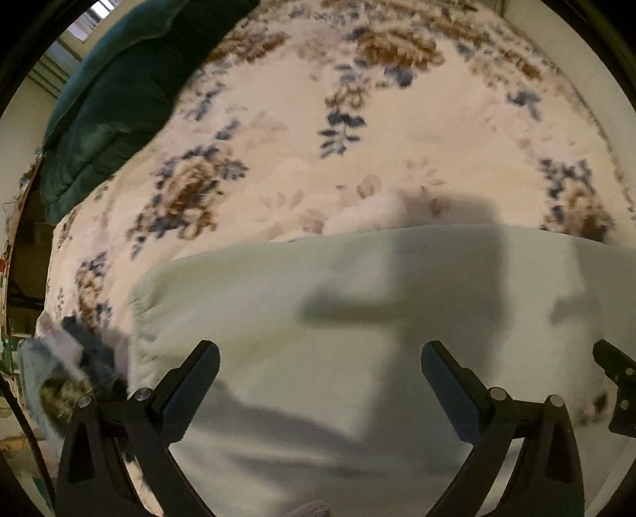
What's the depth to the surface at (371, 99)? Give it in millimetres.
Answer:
Maybe 274 millimetres.
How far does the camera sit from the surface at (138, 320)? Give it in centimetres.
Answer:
Estimated at 30.1 centimetres.
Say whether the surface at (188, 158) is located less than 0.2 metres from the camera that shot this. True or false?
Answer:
false
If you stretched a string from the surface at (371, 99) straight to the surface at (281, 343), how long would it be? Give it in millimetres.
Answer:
~336 millimetres
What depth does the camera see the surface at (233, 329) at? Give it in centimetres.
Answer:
About 26.4 centimetres.
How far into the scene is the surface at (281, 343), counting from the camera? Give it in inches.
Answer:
Its depth is about 9.8 inches.
